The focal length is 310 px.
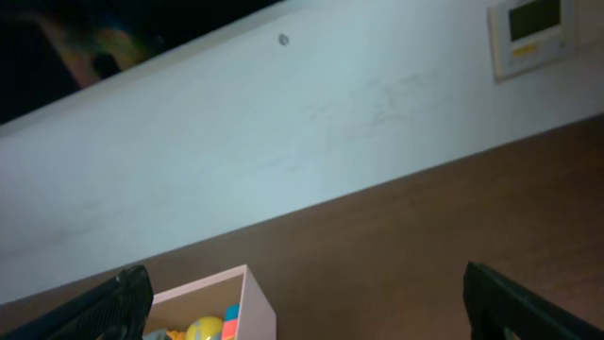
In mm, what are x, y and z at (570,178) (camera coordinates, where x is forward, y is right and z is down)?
(459, 411, 15)

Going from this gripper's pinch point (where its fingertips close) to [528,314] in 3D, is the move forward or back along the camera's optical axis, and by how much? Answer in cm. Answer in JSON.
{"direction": "back", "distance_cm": 2.7}

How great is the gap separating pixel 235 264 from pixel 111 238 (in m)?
0.349

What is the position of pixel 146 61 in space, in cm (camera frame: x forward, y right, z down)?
(54.5, -27.3, -19.1)

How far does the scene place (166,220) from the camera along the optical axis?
0.693m

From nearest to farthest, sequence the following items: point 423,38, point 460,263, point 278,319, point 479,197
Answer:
point 460,263 < point 278,319 < point 479,197 < point 423,38

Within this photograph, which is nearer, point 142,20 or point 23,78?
point 142,20

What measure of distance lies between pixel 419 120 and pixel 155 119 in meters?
0.516

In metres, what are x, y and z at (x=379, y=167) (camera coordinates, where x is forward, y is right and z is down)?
(0.633, 0.166, -0.002)

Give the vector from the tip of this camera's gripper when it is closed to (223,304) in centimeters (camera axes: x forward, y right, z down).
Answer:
(32.1, -10.3, 15.0)

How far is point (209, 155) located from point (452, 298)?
487mm

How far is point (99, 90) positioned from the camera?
1.904 feet

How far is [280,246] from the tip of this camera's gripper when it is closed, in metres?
0.494

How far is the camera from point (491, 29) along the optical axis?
20.50 inches

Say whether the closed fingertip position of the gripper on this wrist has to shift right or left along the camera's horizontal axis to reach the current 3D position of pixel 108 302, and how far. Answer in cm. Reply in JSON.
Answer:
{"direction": "left", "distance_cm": 4.7}

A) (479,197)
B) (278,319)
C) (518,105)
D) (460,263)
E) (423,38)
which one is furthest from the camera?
(518,105)

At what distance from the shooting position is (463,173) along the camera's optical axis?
1.870 feet

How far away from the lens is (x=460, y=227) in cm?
45.5

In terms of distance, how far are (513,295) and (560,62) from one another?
66.9cm

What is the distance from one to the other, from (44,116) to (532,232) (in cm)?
86.0

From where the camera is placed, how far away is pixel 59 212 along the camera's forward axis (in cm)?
68.9

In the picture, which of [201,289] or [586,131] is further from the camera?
[586,131]

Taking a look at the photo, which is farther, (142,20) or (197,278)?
(197,278)

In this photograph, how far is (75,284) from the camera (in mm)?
743

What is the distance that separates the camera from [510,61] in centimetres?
53.9

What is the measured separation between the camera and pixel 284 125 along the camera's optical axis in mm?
600

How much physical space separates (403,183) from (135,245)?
2.054 feet
